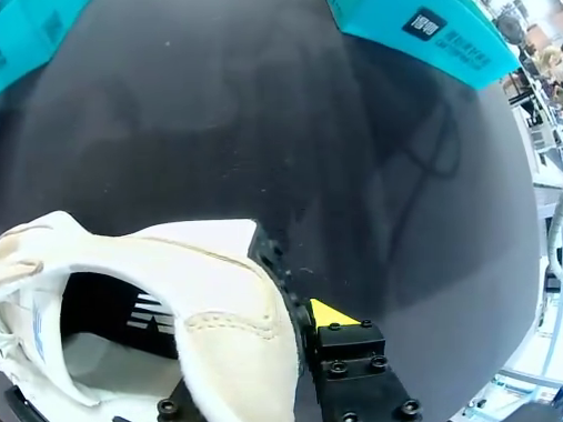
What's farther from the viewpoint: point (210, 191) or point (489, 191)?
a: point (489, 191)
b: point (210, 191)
a
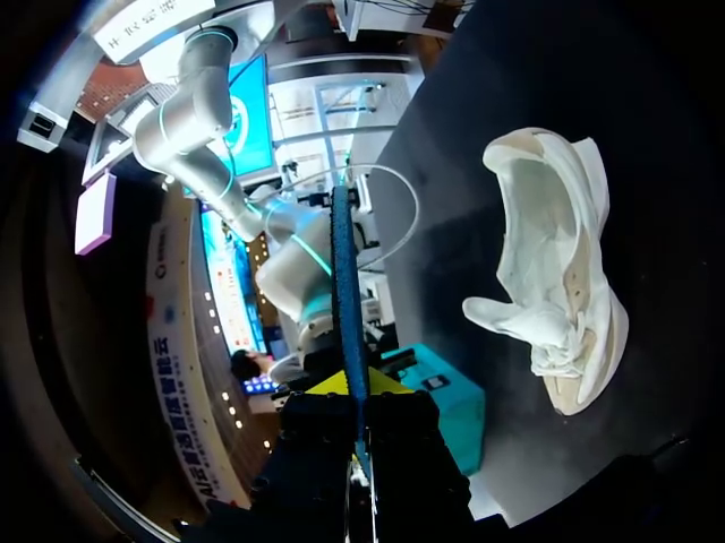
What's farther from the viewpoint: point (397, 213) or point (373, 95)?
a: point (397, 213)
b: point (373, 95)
b
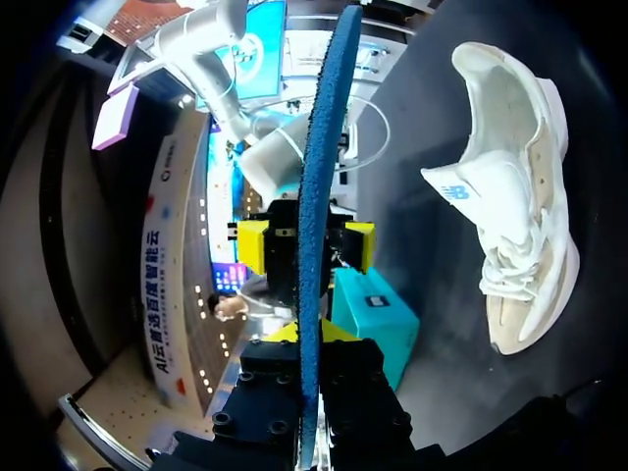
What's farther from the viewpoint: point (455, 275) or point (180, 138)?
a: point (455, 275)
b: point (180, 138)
b
